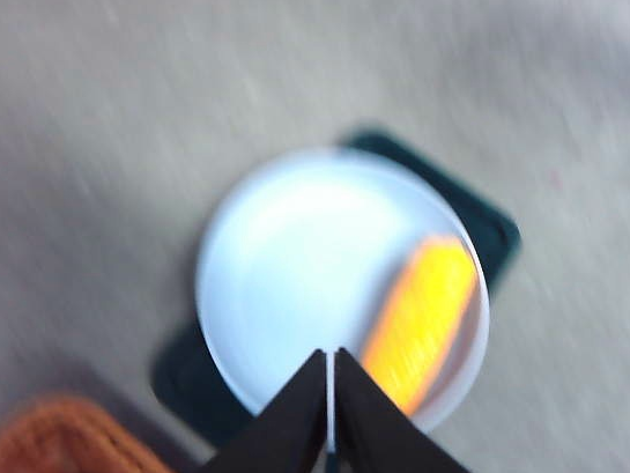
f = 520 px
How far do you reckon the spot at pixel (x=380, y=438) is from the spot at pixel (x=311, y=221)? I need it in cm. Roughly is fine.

Straight line: 34 cm.

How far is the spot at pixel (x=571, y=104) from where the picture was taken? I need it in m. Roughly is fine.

Depth: 0.48 m.

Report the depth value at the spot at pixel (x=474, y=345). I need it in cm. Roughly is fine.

That's 36 cm.

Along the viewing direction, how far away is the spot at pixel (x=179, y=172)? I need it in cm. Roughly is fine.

Approximately 43 cm.

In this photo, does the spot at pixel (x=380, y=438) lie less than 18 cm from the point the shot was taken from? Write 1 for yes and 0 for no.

1

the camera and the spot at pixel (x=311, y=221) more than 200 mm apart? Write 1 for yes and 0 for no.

1

